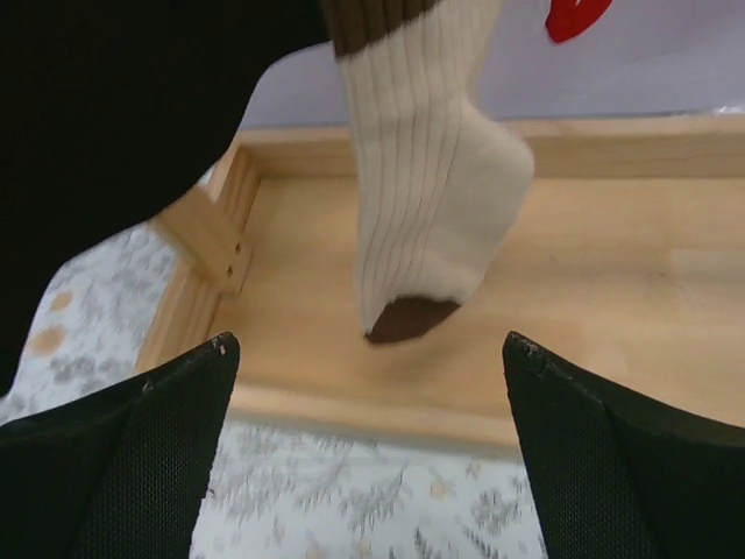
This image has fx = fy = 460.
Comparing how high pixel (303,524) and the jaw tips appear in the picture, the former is lower.
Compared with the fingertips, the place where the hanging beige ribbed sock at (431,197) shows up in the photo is higher.
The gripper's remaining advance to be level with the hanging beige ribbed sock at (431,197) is 5.2 cm.
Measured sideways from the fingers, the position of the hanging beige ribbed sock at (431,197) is 2.3 cm to the right.
